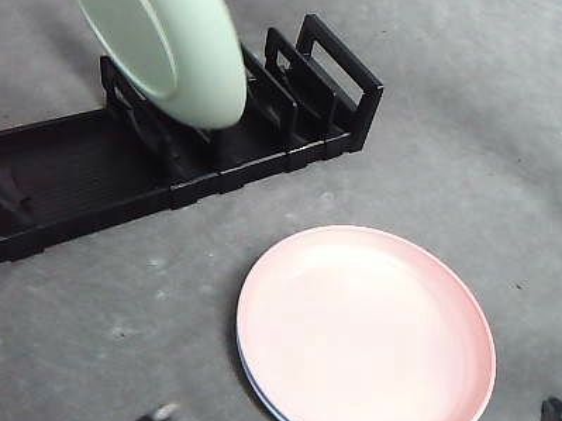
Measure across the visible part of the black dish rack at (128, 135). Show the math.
True span ≈ 13.3 cm
Edges: (103, 58), (153, 212)
Apparent span = √((153 − 103)² + (212 − 58)²) = 162 px
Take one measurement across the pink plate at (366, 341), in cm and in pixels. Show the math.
True span ≈ 20.3 cm
Edges: (245, 282), (486, 403)
Apparent span = √((486 − 245)² + (403 − 282)²) = 270 px
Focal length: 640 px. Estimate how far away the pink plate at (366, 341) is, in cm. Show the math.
Depth = focal length × true span / apparent span = 640 × 20.3 / 270 = 48.1 cm
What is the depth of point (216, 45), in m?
0.406
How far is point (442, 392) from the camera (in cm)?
49.4
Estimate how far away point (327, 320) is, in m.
0.508
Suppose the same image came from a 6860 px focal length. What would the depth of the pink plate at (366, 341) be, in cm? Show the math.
Depth = focal length × true span / apparent span = 6860 × 20.3 / 270 = 515.8 cm
